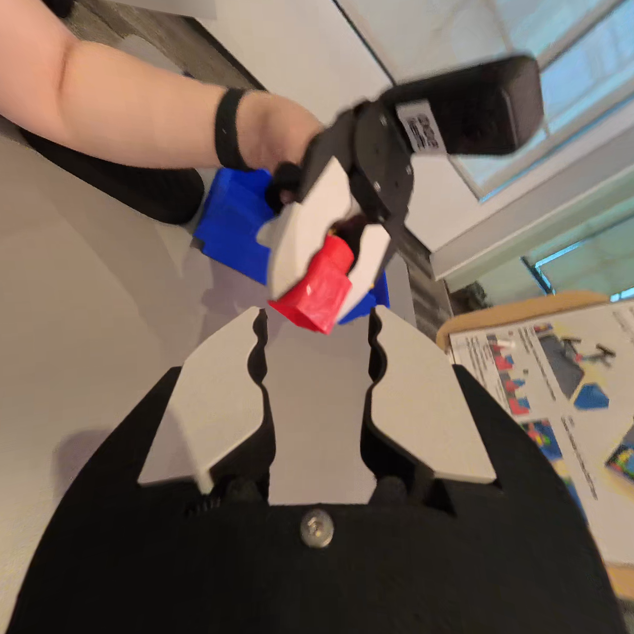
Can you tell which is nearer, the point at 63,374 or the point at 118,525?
the point at 118,525

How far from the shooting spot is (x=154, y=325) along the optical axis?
31.6 centimetres

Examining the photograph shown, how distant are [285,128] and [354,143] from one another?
0.08m

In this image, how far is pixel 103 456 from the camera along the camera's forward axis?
0.07 m

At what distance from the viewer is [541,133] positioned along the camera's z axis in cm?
269.6

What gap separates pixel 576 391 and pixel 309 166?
415 millimetres

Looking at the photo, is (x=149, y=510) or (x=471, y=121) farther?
(x=471, y=121)

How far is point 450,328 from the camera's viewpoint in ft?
1.58

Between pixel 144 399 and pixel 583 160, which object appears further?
pixel 583 160

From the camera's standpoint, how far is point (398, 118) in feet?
0.66

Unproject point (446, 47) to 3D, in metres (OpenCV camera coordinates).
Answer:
(0.977, -2.014, 2.226)

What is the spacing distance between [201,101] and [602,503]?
0.55 meters

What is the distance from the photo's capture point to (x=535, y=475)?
0.198ft

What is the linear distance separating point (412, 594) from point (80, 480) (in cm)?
6.8

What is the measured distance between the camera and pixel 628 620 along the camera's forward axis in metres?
2.75

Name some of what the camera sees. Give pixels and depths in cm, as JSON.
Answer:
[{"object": "wooden board", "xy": [629, 586], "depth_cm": 25.3}, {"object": "red block", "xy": [319, 294], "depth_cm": 17.1}, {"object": "blue bin", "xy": [233, 223], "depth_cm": 34.6}]

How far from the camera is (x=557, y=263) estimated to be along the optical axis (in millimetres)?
3813

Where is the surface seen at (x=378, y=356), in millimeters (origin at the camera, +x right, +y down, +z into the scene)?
(21, 14, 98)
